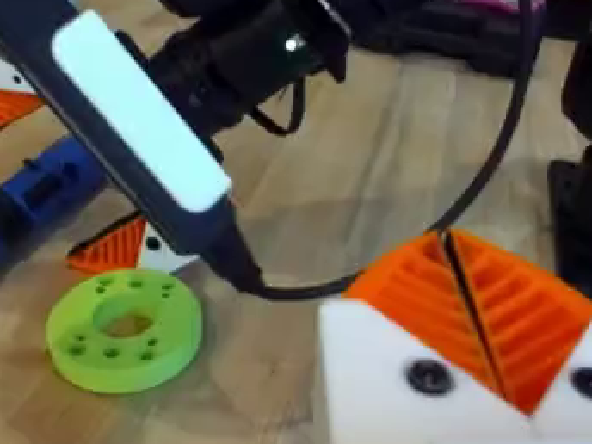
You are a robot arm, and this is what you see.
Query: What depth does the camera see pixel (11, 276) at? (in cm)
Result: Approx. 42 cm
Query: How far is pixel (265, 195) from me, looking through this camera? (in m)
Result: Approx. 0.52 m
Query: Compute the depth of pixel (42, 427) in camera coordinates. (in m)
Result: Approx. 0.33 m
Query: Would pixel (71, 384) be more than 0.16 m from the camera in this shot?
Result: Yes
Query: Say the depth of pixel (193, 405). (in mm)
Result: Approx. 346 mm
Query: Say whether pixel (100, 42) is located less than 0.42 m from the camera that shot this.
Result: Yes
